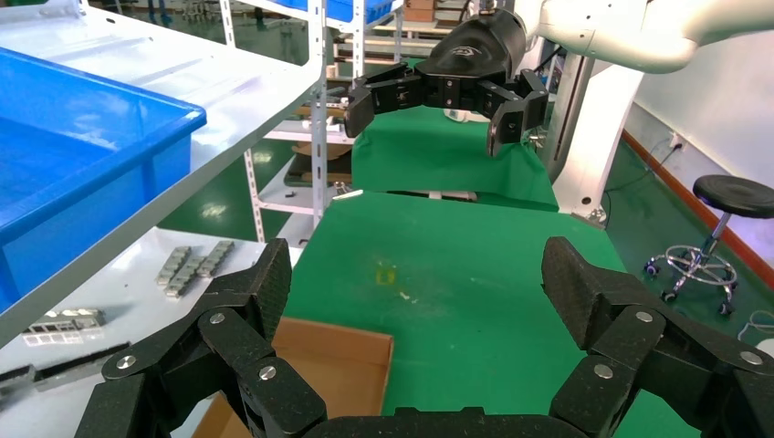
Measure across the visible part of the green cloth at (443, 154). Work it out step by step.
Actual size ~ 62.8 cm
Opposite edges: (355, 144), (541, 165)
Size in pixels = sqrt((541 - 355)**2 + (165 - 144)**2) = 187 px
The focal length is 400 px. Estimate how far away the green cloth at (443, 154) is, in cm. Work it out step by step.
Distance = focal length * actual size / size in pixels = 400 * 62.8 / 187 = 134.3 cm
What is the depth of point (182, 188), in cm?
37.1
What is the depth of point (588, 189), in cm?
186.8
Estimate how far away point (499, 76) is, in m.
0.312
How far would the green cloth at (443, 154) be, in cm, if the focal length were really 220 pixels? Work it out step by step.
Distance = focal length * actual size / size in pixels = 220 * 62.8 / 187 = 73.9 cm
